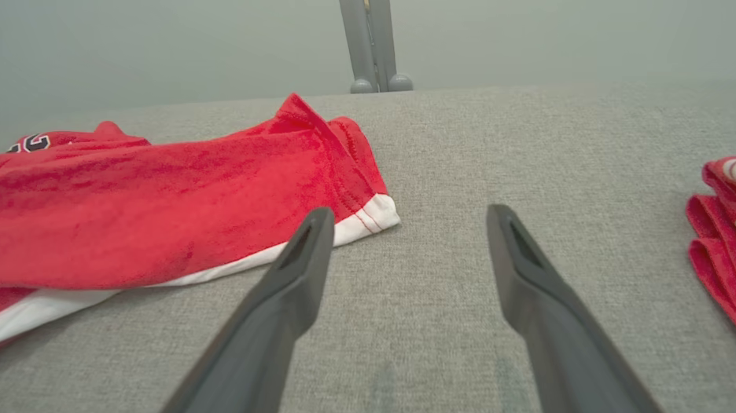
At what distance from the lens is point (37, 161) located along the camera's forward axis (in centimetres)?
21.1

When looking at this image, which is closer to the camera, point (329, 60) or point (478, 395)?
point (478, 395)

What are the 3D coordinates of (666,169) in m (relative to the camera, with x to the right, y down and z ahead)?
(0.179, -0.022, 0.217)

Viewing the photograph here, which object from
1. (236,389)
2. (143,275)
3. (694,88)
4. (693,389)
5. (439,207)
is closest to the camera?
(236,389)

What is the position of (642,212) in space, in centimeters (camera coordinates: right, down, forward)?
(14.6, 0.3, 19.5)

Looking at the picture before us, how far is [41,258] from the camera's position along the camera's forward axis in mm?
188

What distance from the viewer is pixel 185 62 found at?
66.1 centimetres

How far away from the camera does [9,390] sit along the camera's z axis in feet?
0.57

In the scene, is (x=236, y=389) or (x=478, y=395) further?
(x=478, y=395)

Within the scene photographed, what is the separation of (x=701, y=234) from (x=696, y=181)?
0.163ft

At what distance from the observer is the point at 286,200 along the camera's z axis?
0.21 meters

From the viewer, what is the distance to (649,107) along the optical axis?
274 mm

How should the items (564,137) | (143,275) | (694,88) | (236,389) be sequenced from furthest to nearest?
1. (694,88)
2. (564,137)
3. (143,275)
4. (236,389)

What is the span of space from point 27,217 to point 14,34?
27.04 inches

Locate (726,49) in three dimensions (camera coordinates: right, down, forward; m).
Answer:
(0.566, -0.247, 0.545)

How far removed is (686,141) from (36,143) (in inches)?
17.04

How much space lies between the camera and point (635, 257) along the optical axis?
17.6 centimetres

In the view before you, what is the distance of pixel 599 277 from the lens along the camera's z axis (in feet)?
0.56

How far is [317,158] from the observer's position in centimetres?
22.4

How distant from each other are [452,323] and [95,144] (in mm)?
244

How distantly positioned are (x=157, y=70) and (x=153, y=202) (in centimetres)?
57.7

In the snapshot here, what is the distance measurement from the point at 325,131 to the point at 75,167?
0.13 meters

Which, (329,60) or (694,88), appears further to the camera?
(329,60)
